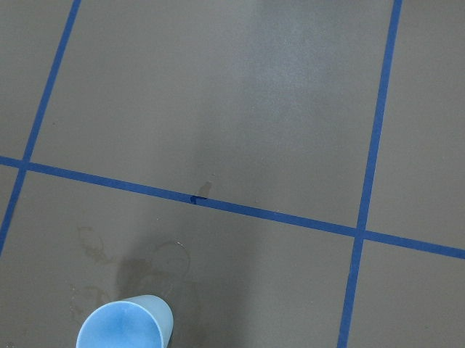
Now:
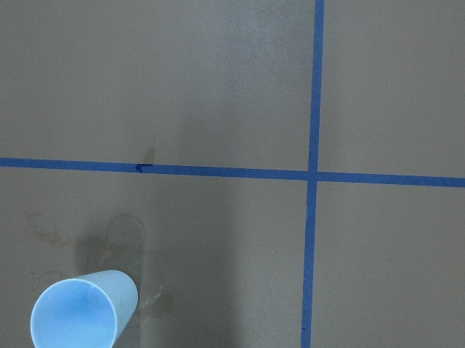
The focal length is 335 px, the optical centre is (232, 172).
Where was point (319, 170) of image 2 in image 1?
[367, 228]
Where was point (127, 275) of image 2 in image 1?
[166, 303]
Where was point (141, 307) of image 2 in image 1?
[174, 338]
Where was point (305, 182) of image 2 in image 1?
[352, 238]
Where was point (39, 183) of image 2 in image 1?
[95, 199]
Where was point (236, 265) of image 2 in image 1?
[274, 310]
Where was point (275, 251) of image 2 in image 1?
[314, 302]
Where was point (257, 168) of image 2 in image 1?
[307, 217]
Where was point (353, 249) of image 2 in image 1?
[391, 312]
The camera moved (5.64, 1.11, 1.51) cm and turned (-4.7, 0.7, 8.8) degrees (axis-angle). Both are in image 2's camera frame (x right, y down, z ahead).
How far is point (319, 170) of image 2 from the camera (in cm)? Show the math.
In image 1: (367, 228)
Lens distortion: small
Without the rotation = (367, 228) rotated by (4.7, -0.7, -8.8) degrees = (366, 179)
Parallax in x = 366 - 319 = 47 px
Pixels from centre = 366 - 232 = 134 px
Depth = (focal length × move right - pixels from centre × move ahead) / parallax = (335 × 5.64 - 134 × 1.51) / 47 = (1889.4 - 202.34) / 47 = 1687.06 / 47 = 35.9 cm
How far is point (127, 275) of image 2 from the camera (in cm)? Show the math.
In image 1: (166, 303)
Lens distortion: small
Without the rotation = (166, 303) rotated by (4.7, -0.7, -8.8) degrees = (182, 281)
Parallax in x = 182 - 127 = 55 px
Pixels from centre = 182 - 232 = -50 px
Depth = (focal length × move right - pixels from centre × move ahead) / parallax = (335 × 5.64 - (-50) × 1.51) / 55 = (1889.4 - (-75.5)) / 55 = 1964.9 / 55 = 35.7 cm
